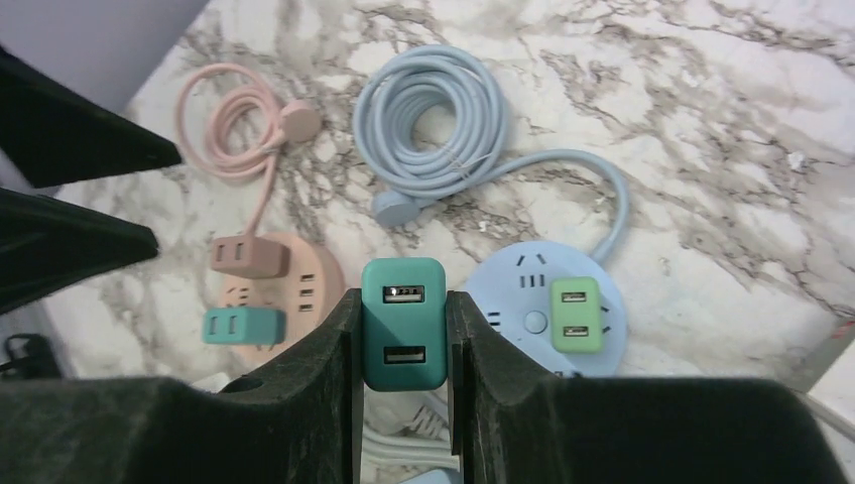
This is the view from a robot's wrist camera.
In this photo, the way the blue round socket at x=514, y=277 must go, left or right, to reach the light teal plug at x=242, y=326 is left.
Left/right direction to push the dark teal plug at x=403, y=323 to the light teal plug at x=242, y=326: left.
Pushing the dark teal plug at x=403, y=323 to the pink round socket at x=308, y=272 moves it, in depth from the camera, farther
